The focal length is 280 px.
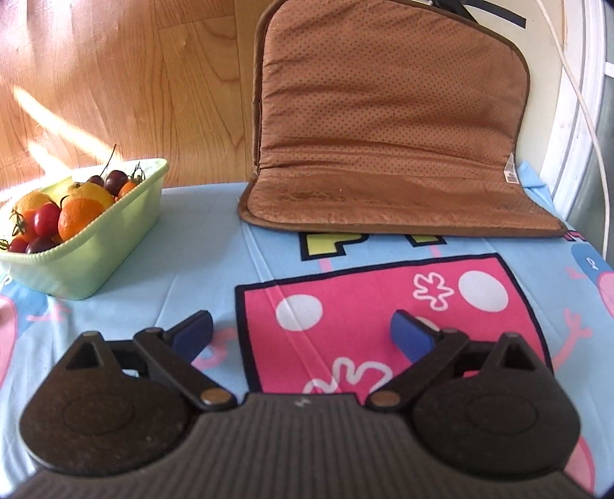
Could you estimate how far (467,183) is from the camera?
31.1 centimetres

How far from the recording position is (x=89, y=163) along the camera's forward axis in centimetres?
32.4

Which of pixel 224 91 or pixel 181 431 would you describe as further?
pixel 224 91

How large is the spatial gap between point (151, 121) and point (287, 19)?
8.33 inches

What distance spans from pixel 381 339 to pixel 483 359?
0.246ft

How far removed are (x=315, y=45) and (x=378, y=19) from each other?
7.9 cm

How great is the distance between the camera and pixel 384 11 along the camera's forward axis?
0.224m

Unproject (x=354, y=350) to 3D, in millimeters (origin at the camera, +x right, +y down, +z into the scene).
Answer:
(25, 53, 142)

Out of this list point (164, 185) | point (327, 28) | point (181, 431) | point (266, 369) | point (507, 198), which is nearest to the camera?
point (181, 431)

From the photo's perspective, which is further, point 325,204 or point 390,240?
point 325,204

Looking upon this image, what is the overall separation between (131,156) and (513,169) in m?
0.565

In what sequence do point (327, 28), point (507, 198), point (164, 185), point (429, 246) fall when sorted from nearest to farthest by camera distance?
point (429, 246) → point (327, 28) → point (507, 198) → point (164, 185)

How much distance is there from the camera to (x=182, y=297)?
0.170 metres

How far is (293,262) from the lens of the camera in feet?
0.662

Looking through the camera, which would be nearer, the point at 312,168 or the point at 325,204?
the point at 325,204

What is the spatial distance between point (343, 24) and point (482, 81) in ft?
0.642

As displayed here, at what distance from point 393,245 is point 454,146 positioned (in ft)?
0.718

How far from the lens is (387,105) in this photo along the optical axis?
0.981 ft

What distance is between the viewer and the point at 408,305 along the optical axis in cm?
16.7

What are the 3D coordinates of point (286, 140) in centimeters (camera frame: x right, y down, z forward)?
(-2.4, -12.9, 32.1)

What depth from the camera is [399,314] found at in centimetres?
13.2

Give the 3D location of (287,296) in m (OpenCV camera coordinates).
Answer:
(-0.012, 0.029, 0.174)

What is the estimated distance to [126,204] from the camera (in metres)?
0.175
